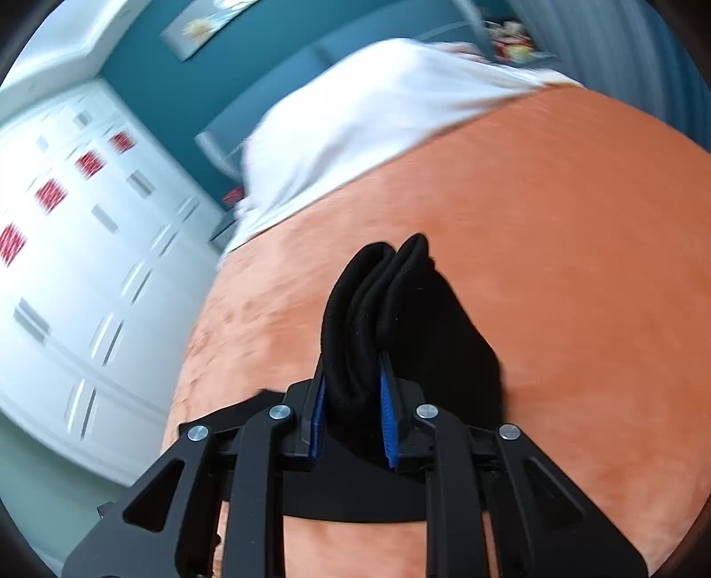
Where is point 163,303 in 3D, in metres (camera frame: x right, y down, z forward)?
(-1.092, 0.088, 1.282)

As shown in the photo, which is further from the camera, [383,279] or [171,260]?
[171,260]

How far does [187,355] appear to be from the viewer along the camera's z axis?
2.526 ft

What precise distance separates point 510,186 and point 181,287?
170.5 centimetres

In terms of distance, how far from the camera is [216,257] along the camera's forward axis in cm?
180.0

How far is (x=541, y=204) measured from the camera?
370mm

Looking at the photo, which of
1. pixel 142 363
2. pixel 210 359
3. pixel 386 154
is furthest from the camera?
pixel 142 363

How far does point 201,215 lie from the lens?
178.6 centimetres

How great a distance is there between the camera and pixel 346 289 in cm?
12.6

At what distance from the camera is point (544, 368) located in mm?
241

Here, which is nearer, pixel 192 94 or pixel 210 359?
pixel 210 359

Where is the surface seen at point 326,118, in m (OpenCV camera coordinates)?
(-0.099, -0.597, 0.832)

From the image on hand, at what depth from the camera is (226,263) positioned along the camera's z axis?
1085 mm

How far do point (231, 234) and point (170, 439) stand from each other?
1457 mm

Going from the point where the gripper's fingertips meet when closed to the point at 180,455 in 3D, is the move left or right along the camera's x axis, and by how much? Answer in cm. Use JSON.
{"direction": "left", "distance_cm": 4.7}

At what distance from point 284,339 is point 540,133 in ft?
2.526

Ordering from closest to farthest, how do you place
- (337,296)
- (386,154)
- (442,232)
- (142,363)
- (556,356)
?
(337,296) < (556,356) < (442,232) < (386,154) < (142,363)

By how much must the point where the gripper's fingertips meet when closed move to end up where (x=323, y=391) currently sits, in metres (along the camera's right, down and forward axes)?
(-0.013, 0.002, -0.033)

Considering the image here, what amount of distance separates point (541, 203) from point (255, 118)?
1.596 m

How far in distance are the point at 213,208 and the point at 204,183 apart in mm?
233

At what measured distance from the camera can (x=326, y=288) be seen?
0.562m

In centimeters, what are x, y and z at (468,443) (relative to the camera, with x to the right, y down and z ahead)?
(3.1, 4.2, 6.1)

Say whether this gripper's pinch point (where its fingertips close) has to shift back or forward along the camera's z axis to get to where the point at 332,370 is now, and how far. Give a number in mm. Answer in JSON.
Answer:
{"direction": "back", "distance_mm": 24}

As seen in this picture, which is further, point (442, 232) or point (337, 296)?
point (442, 232)

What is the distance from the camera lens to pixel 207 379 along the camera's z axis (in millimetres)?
616

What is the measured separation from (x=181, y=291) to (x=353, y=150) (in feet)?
4.291

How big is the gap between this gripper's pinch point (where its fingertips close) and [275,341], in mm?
462
